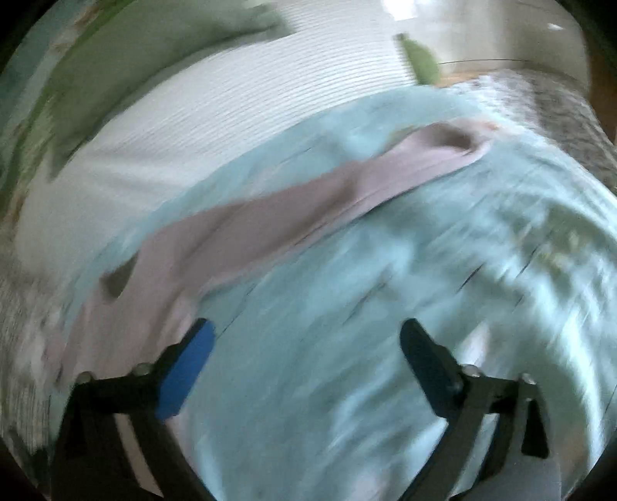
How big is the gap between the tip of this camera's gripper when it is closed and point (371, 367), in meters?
0.048

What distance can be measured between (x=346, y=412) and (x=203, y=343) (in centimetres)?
9.2

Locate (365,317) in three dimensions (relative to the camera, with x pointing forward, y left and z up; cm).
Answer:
(15.3, -4.0, -3.8)

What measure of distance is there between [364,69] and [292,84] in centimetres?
16.4

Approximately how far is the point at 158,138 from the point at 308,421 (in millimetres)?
566

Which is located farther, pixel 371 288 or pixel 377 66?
pixel 377 66

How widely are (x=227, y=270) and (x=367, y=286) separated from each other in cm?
16.0

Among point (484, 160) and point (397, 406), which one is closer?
point (397, 406)

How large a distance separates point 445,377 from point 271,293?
16.3 centimetres

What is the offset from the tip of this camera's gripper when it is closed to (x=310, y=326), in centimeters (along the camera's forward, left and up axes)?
(4.1, -0.3, -1.2)

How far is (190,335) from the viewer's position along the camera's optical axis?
89 mm

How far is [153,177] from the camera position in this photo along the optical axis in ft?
1.513

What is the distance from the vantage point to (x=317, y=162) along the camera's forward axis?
0.280m

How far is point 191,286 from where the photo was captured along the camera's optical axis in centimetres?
27.5

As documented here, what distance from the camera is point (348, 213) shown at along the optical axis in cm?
21.2

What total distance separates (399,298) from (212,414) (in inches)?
6.98

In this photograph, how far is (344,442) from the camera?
0.111m

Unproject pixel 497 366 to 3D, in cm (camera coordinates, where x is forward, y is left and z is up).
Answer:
(9.3, -10.9, -6.0)

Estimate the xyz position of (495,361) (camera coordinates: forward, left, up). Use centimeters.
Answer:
(9.5, -10.8, -5.7)

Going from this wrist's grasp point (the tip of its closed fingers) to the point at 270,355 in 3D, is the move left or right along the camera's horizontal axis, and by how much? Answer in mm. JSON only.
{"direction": "left", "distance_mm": 27}

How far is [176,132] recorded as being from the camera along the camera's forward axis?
0.412 meters

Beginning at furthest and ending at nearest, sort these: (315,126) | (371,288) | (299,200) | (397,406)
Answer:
(315,126), (299,200), (371,288), (397,406)

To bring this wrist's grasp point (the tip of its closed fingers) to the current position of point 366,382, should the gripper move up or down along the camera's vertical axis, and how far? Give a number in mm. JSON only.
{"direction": "down", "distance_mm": 36}

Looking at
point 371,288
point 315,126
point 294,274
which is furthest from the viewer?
point 315,126

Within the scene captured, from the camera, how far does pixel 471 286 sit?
124 millimetres

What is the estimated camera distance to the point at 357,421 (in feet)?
0.379

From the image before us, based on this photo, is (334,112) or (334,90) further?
(334,90)
